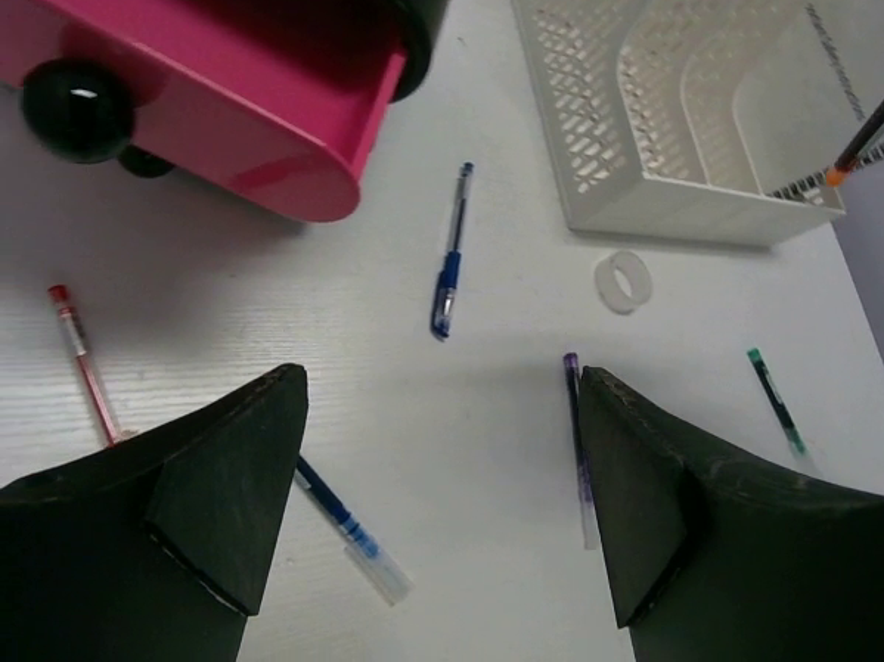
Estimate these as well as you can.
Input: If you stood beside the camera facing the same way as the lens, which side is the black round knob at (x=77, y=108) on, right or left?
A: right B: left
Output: B
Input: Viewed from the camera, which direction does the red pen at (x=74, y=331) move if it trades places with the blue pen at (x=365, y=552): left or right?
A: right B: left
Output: A
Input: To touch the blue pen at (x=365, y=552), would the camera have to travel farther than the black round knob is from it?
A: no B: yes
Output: B
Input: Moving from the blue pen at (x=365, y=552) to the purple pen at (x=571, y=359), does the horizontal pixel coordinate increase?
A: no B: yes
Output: B
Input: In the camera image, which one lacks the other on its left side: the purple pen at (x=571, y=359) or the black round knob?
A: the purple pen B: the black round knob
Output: B
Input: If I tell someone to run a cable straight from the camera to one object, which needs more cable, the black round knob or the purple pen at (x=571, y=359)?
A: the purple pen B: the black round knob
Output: A
